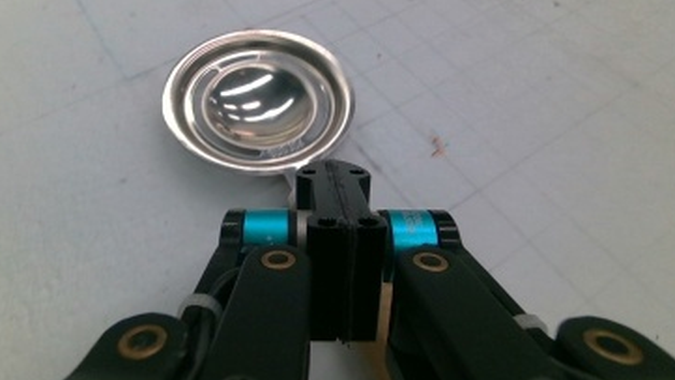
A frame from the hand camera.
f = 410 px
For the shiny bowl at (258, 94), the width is 0.08 metres.
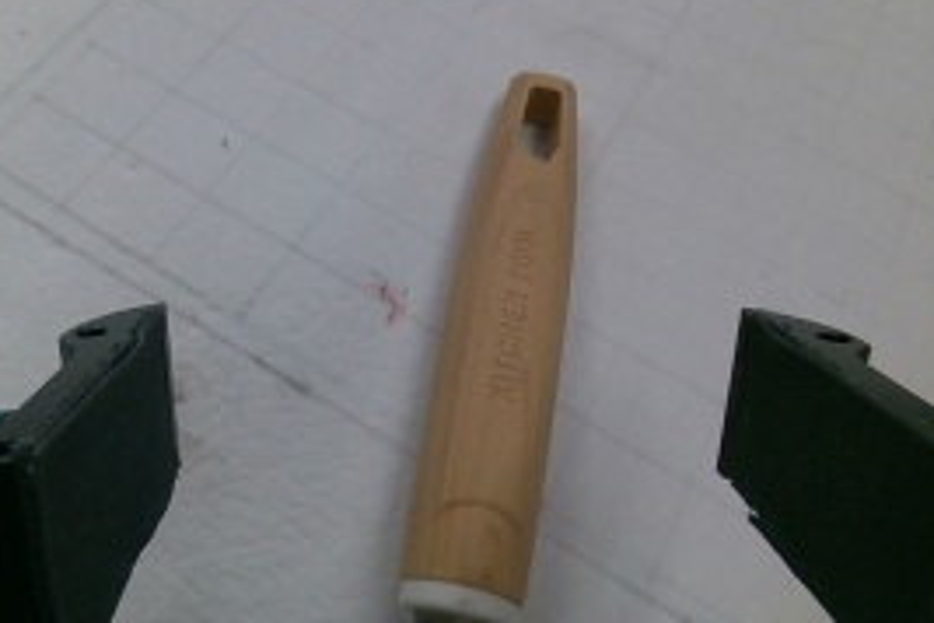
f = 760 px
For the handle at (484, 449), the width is 0.02 metres.
